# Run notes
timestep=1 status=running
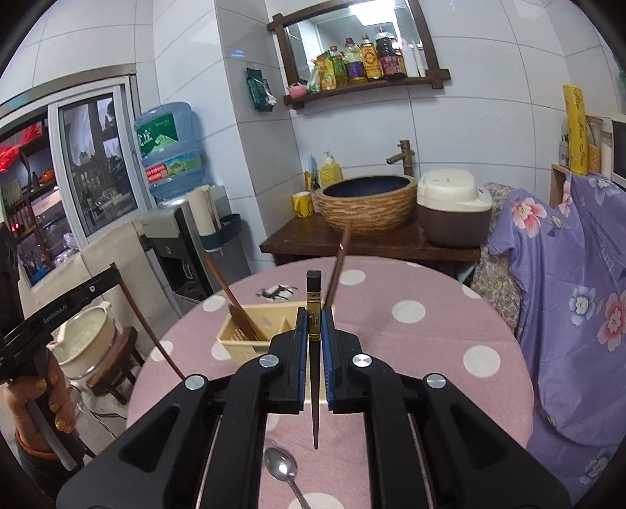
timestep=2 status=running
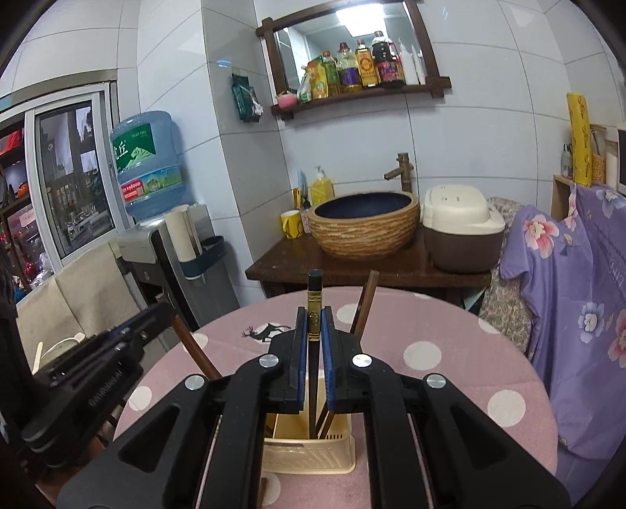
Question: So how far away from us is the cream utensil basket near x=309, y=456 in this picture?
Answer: 17.6 cm.

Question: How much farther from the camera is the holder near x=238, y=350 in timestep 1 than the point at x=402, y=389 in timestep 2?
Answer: 20.7 cm.

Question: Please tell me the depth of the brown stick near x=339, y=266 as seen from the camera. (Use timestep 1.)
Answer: 28.6 cm.

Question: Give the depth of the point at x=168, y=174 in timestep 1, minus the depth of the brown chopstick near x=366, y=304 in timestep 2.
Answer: 57.4 cm.

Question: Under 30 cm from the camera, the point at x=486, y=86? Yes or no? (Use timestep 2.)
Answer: No.

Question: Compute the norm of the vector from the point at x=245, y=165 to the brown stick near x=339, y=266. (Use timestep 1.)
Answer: 74.4 cm.

